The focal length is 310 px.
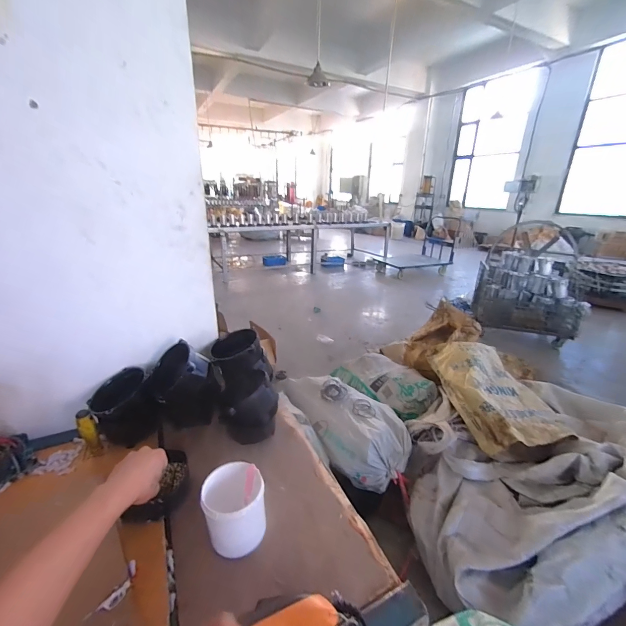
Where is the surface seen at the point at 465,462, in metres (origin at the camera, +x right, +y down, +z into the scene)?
(0.628, 0.614, 1.294)

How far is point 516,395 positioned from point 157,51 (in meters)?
1.871

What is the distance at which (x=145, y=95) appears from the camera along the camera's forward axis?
62.8 centimetres

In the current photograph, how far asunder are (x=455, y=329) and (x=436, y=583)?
4.425ft

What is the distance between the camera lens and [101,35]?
57.7 centimetres

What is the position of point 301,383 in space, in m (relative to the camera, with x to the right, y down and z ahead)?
(-0.069, 0.418, 1.872)

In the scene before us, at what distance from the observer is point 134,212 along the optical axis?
0.691 m

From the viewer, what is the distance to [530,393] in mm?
1563

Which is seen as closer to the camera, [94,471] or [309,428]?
[94,471]

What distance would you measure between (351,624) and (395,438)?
3.319 feet

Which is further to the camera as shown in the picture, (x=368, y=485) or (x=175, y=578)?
(x=368, y=485)

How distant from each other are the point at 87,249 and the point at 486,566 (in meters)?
1.433

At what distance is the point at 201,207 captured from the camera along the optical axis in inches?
28.88

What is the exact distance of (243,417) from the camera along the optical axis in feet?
2.189

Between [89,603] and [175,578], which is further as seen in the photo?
[175,578]

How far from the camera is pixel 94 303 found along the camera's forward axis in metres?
0.730

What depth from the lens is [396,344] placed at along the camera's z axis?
254.5 centimetres

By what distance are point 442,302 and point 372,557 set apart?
6.125ft

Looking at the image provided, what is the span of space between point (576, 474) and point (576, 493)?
68mm

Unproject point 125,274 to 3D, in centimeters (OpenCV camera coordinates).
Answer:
(-43.8, -9.1, 73.2)

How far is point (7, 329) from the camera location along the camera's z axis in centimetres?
64.8

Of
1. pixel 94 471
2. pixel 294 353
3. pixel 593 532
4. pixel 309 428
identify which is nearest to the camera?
pixel 94 471

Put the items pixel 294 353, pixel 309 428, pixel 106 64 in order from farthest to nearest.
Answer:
1. pixel 294 353
2. pixel 309 428
3. pixel 106 64
